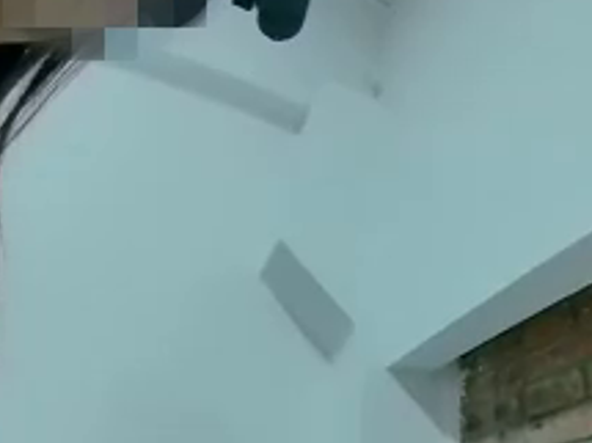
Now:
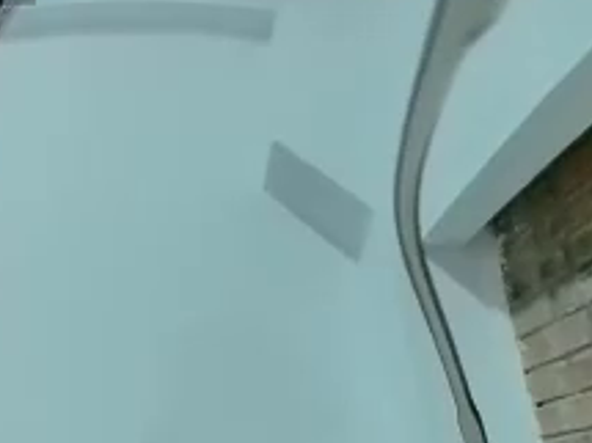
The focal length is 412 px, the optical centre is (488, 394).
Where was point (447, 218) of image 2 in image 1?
[423, 348]
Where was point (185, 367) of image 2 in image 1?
[146, 432]
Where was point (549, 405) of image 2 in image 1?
out of view
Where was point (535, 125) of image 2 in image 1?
[512, 294]
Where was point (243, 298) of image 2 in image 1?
[216, 380]
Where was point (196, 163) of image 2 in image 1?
[204, 238]
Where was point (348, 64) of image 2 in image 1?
[363, 179]
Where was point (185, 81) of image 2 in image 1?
[214, 153]
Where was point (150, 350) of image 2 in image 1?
[116, 406]
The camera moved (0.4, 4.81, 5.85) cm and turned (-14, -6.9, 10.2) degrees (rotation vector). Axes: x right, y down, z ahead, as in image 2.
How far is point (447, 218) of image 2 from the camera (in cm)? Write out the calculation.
Match in image 1: (423, 348)
Lens distortion: too large to triangulate
Depth ≈ 63.0 cm
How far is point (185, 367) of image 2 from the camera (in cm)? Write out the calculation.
Match in image 1: (146, 432)
Lens distortion: too large to triangulate
Depth ≈ 55.5 cm
